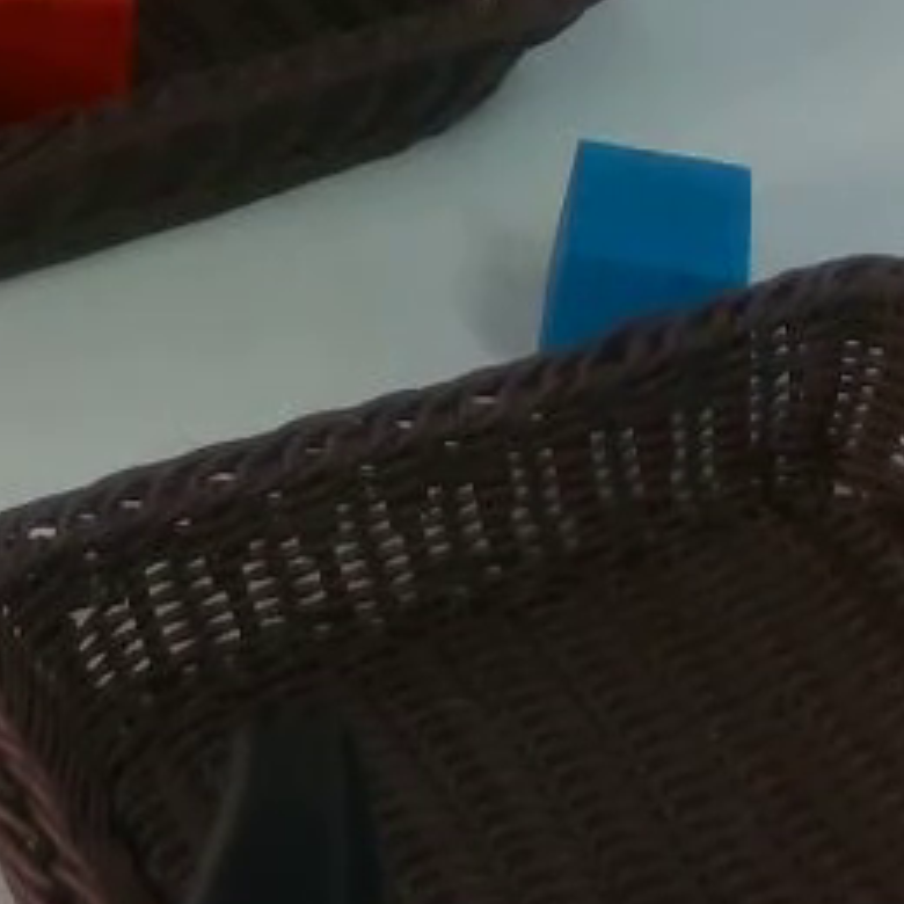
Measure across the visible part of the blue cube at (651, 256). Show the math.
Physical span ≈ 5.1 cm
Edge pixels: (557, 244), (750, 270)
Apparent span = √((750 − 557)² + (270 − 244)²) = 195 px
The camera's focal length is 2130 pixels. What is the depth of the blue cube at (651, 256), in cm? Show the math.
Distance = focal length × physical span ÷ apparent span = 2130 × 5.1 ÷ 195 = 55.7 cm
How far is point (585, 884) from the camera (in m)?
0.474
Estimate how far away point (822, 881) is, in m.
0.477
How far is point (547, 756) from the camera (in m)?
0.497
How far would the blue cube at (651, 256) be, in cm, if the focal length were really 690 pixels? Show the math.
Distance = focal length × physical span ÷ apparent span = 690 × 5.1 ÷ 195 = 18.0 cm
